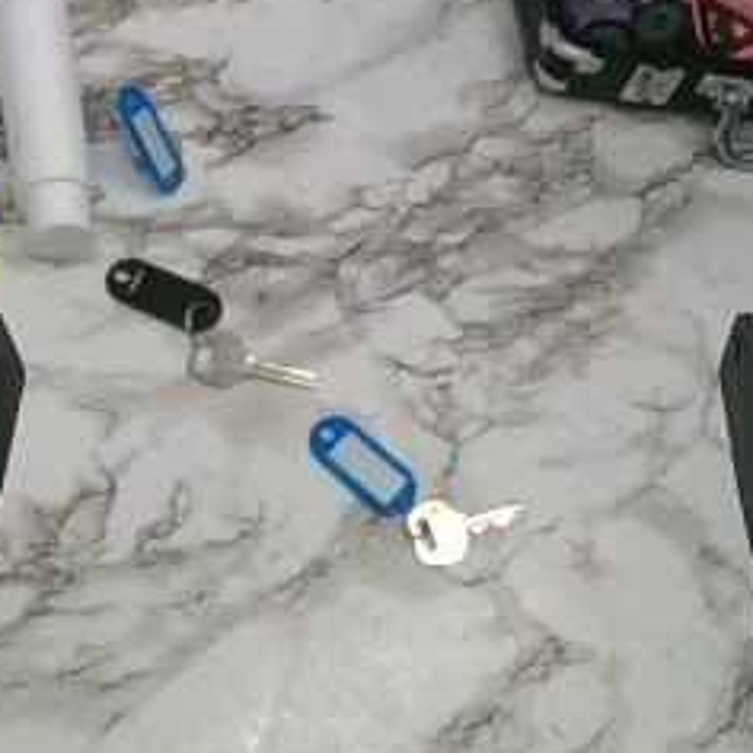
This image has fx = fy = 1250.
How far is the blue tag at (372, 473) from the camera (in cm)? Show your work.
Real span ≈ 4.7 cm
Edges: (322, 422), (407, 508)
Apparent span = √((407 − 322)² + (508 − 422)²) = 121 px
Distance = focal length × real span / apparent span = 1250 × 4.7 / 121 = 48.6 cm
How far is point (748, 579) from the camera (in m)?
0.52
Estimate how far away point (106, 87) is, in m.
0.56
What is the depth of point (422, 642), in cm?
45.4
